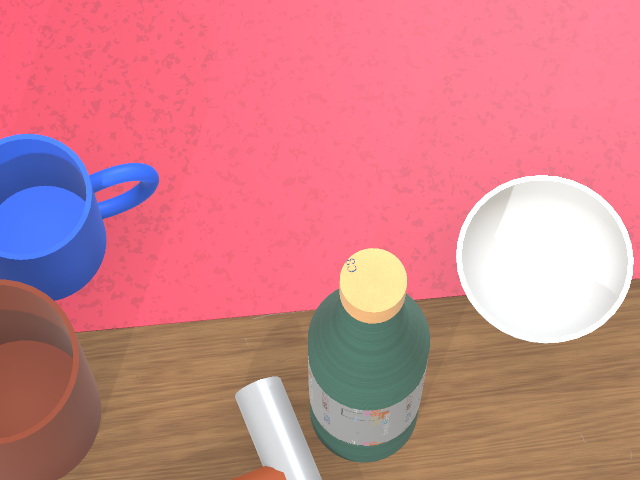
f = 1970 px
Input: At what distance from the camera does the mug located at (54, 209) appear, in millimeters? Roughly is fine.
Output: 1129 mm
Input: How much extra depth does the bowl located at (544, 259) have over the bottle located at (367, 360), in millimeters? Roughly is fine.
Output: 188 mm
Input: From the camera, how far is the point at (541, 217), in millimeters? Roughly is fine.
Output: 1122 mm
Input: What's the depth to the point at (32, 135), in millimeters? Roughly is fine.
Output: 1067 mm
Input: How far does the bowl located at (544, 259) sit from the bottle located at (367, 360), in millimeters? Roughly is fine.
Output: 220 mm
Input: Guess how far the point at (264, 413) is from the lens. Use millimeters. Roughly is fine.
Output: 1067 mm
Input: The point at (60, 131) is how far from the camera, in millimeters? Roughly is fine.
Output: 1149 mm
